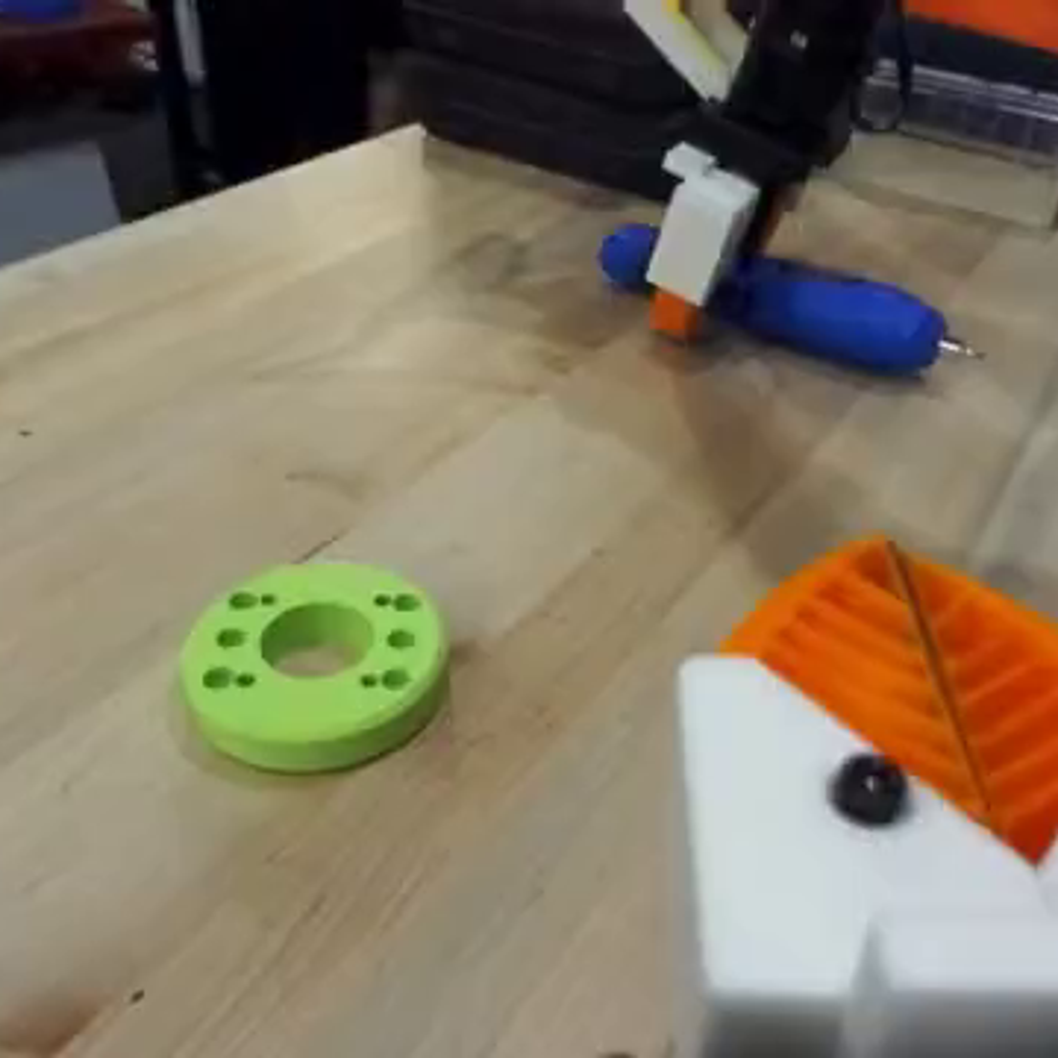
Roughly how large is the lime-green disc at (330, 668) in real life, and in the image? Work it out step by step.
Real size ≈ 8.7 cm
Edge pixels: (180, 668), (445, 668)
Size in pixels = 445 - 180 = 265 px
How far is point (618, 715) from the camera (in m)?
0.38
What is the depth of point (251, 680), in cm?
35.6
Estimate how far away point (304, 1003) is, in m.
0.29
